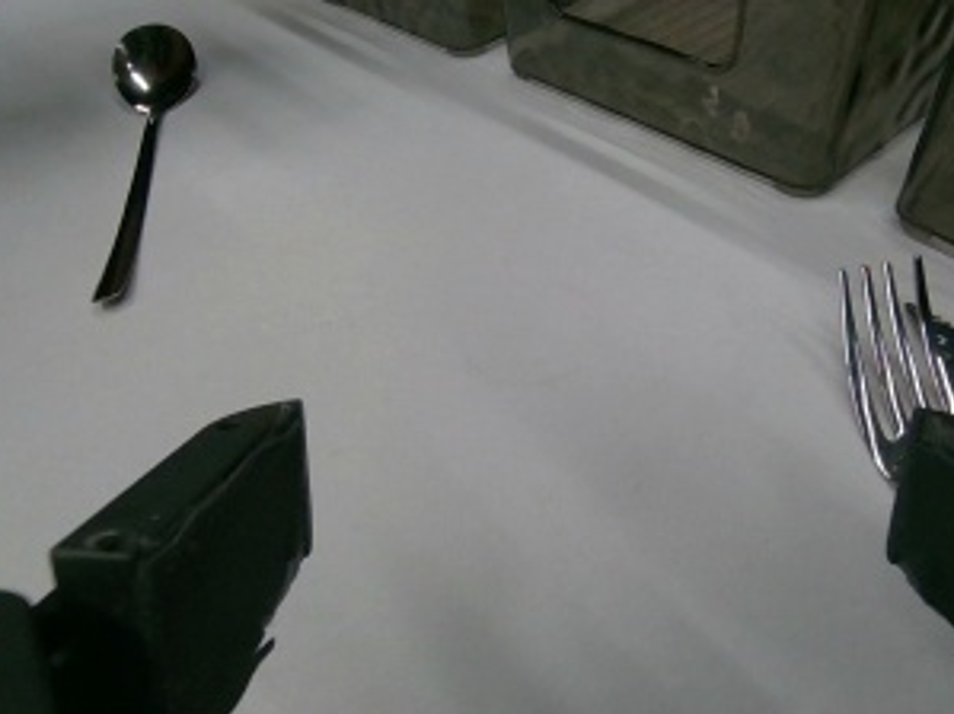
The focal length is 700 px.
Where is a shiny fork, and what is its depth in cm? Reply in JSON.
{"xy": [898, 377], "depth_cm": 16.5}
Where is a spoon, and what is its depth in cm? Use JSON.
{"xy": [151, 55], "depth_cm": 30.8}
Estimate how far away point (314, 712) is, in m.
0.132
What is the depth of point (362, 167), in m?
0.256
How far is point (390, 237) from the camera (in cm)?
22.6
